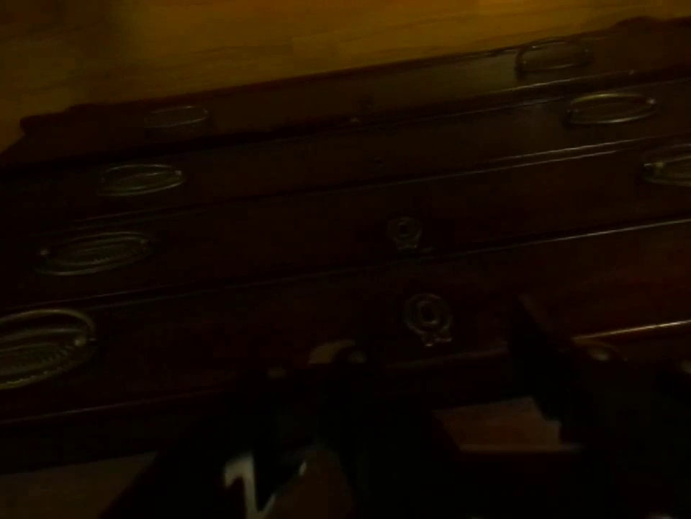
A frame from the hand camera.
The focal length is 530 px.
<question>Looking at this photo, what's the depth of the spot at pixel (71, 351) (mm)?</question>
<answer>Approximately 327mm.</answer>
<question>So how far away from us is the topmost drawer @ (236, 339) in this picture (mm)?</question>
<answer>Approximately 319mm.</answer>
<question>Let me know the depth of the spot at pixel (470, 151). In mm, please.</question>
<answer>Approximately 517mm.</answer>
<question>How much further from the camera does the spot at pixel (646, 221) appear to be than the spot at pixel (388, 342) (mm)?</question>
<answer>Approximately 68mm.</answer>
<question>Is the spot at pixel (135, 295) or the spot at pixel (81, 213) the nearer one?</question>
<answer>The spot at pixel (135, 295).</answer>
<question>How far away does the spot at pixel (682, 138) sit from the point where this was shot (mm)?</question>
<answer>Approximately 475mm.</answer>
